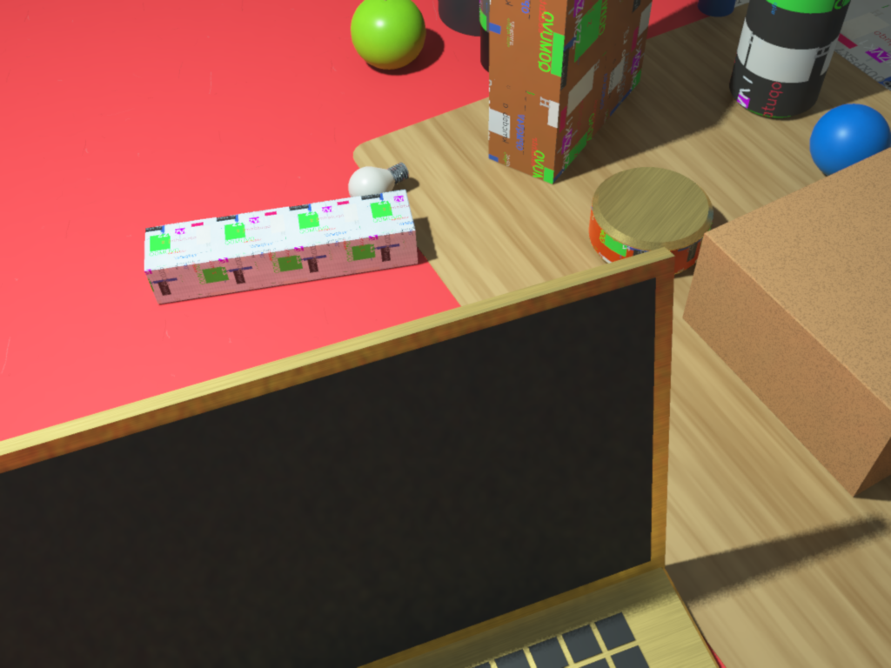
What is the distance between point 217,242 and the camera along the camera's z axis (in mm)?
652

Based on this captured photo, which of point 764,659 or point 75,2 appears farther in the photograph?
point 75,2

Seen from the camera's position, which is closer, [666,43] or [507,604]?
[507,604]

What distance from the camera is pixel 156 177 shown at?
751mm

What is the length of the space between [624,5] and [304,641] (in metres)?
0.504

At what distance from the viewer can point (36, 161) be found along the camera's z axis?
768 mm

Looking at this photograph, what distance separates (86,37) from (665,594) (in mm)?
718

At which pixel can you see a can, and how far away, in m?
[649, 216], 0.656 m

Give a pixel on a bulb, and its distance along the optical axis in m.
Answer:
[376, 180], 0.697 m

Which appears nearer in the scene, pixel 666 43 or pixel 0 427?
pixel 0 427

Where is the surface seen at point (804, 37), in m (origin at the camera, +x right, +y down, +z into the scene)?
(0.270, -0.223, 0.707)

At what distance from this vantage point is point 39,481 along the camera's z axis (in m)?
0.357

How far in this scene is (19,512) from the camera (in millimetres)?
361

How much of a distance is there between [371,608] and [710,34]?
0.626 m

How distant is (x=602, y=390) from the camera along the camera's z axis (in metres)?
0.428

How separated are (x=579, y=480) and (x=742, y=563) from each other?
0.140 metres

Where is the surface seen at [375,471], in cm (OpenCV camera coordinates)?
(-3.0, 6.0, 41.0)

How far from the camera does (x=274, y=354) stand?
2.083 ft

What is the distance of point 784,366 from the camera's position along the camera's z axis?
1.840ft
